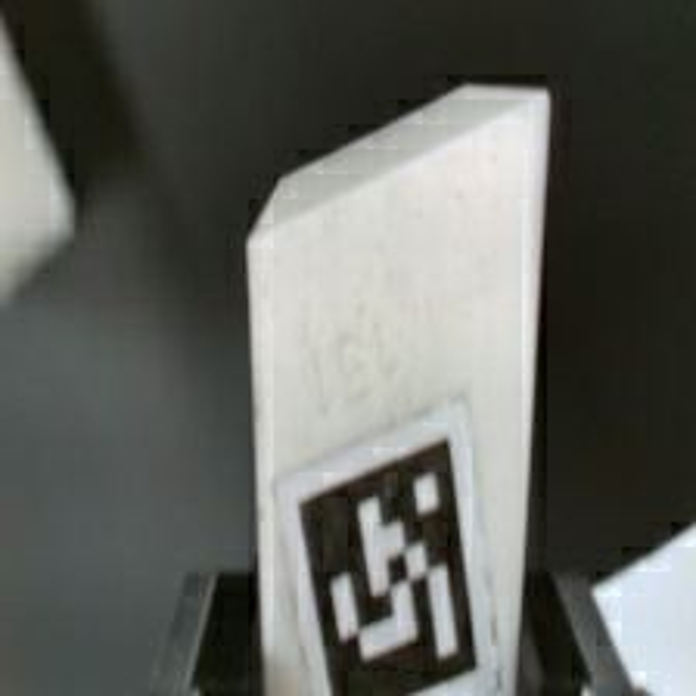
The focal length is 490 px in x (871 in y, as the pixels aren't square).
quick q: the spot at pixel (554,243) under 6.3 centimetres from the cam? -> No
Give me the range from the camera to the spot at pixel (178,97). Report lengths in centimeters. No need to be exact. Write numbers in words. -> Eleven centimetres
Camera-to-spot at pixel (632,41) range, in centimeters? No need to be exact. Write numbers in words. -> Ten centimetres
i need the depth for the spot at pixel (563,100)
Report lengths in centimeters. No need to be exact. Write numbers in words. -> Eleven centimetres
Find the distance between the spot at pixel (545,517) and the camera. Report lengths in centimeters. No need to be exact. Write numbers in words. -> Twelve centimetres
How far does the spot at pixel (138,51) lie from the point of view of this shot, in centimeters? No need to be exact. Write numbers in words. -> Eleven centimetres
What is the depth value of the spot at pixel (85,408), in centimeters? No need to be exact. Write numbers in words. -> Twelve centimetres
